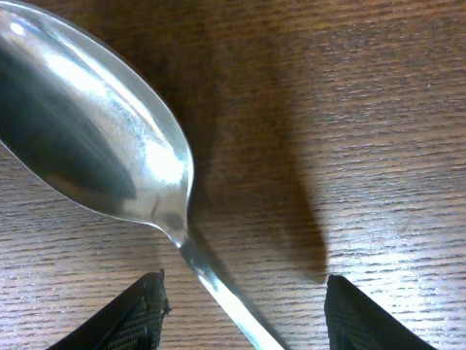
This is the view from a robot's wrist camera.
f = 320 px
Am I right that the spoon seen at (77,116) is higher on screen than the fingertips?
Yep.

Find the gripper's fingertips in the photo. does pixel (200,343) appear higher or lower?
Lower.

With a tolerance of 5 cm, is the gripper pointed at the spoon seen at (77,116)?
Nope.

